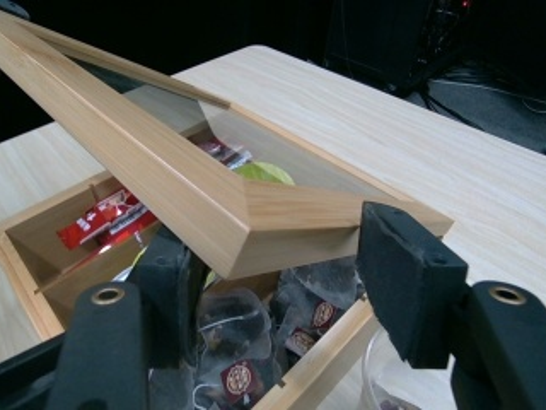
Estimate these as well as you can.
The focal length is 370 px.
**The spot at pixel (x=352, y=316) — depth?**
21.2 centimeters

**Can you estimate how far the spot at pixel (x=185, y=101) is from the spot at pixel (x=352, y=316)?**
21.9 centimeters

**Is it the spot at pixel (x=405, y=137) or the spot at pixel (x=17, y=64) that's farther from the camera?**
the spot at pixel (x=405, y=137)

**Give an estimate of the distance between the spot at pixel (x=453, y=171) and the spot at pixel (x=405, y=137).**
7.5 centimeters

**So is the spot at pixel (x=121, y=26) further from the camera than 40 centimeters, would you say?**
yes

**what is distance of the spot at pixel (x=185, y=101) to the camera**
31.4 centimeters

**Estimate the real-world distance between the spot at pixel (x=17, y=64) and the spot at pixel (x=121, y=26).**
98.9 centimeters

